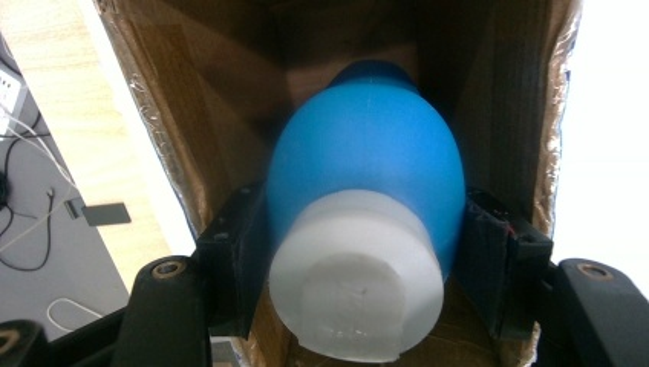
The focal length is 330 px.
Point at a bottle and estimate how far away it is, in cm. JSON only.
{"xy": [366, 182], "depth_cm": 7.3}
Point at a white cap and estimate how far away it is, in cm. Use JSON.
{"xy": [357, 283], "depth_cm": 6.1}
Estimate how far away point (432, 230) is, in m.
0.079
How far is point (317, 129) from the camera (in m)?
0.081
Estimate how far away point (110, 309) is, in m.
1.250
